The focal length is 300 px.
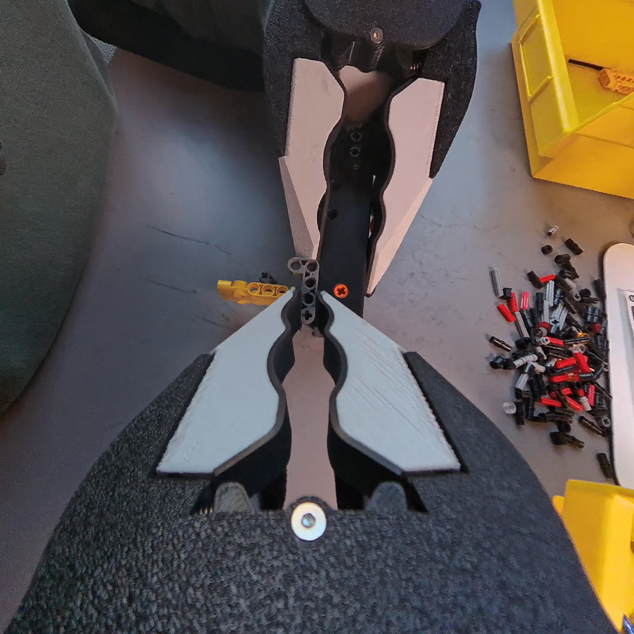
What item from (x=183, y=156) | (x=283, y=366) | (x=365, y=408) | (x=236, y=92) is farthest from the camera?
(x=236, y=92)

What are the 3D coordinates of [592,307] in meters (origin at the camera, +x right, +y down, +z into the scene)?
(0.226, -0.006, 0.256)

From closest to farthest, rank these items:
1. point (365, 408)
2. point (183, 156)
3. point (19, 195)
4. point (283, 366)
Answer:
point (365, 408) < point (283, 366) < point (19, 195) < point (183, 156)

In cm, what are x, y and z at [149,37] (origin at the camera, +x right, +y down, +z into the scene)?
(-13.1, -21.6, 24.3)

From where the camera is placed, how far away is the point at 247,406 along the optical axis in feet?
0.25

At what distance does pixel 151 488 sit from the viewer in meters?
0.06

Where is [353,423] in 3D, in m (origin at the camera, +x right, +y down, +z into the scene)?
(0.009, 0.026, 0.073)

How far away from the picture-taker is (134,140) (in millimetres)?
226

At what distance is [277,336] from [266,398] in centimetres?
2.7

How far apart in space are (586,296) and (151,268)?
339 millimetres

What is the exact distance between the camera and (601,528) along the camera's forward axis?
0.508 feet

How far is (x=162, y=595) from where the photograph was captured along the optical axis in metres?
0.04

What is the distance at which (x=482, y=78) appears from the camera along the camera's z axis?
12.81 inches

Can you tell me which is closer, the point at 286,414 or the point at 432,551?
the point at 432,551

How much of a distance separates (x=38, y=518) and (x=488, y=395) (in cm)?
27.8

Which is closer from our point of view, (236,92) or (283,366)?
(283,366)

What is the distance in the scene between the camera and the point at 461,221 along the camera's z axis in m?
0.26

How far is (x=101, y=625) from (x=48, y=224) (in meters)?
0.19

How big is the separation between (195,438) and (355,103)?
18.1 cm

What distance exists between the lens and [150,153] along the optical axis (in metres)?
0.23

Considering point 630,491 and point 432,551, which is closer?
point 432,551

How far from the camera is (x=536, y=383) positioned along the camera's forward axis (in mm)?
225

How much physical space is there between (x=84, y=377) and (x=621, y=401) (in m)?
0.38
